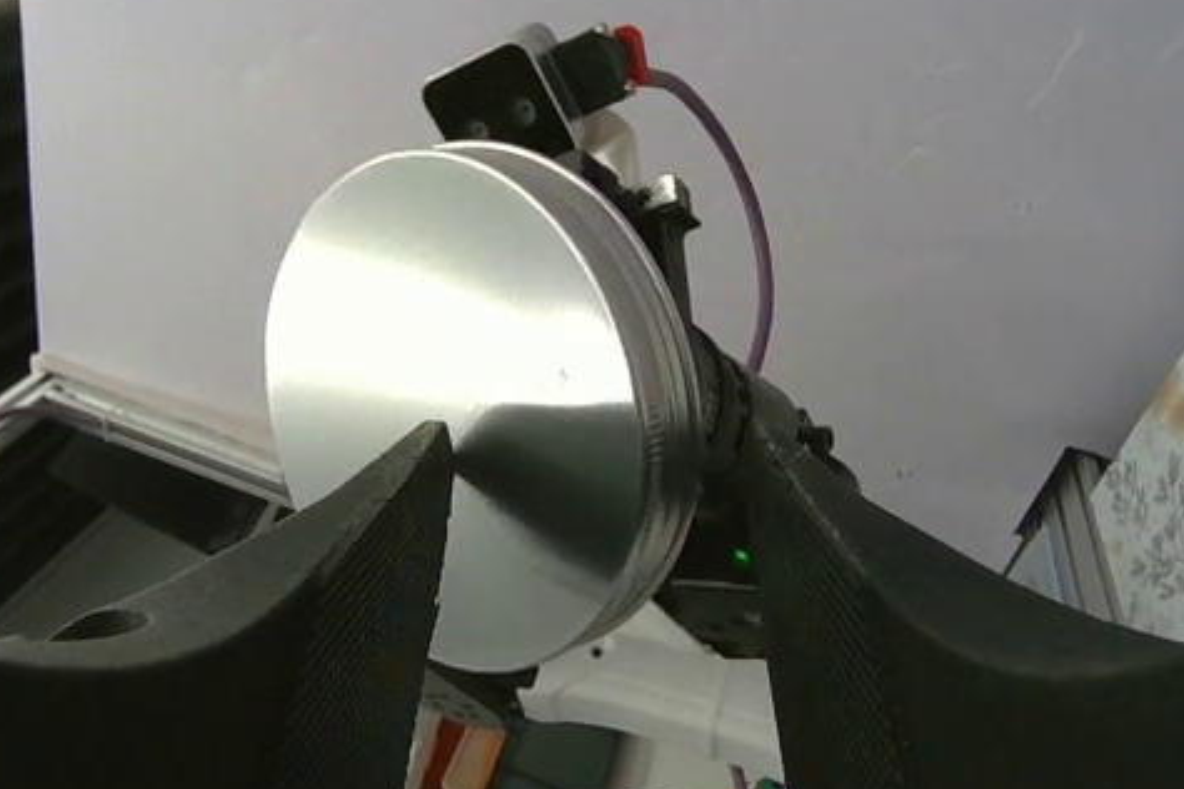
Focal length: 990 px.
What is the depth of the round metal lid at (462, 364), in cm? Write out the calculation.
Physical span: about 8.0 cm
Opposite edges: (319, 203), (657, 584)
Apparent span = sqrt((657 - 319)^2 + (584 - 203)^2) = 509 px
Depth = focal length * physical span / apparent span = 990 * 8.0 / 509 = 15.6 cm
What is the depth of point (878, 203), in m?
0.701
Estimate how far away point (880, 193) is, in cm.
69.7
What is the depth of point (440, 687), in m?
0.549
